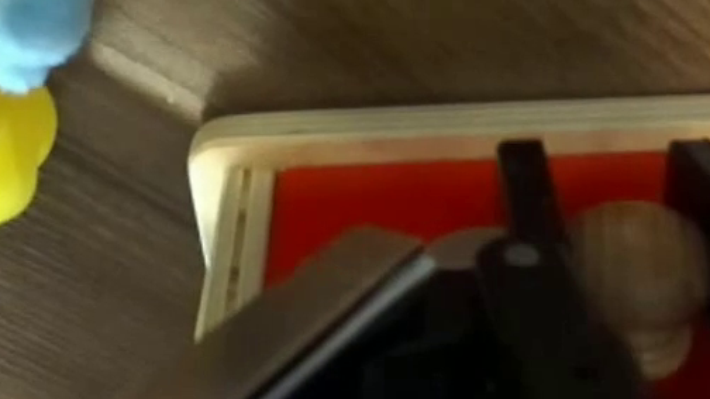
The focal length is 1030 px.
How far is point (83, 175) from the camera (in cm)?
21.2
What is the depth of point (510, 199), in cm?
15.2
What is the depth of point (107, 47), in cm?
19.4
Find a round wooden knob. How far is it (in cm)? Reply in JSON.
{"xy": [643, 261], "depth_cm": 14.8}
